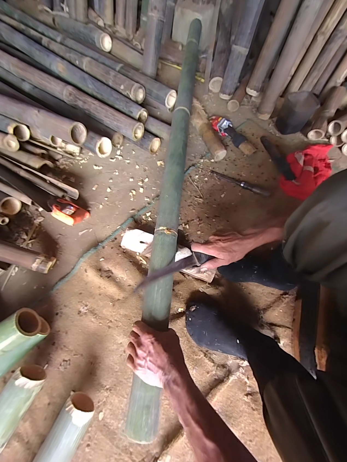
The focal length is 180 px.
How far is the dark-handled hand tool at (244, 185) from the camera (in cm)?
70.8
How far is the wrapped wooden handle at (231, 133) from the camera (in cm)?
80.7
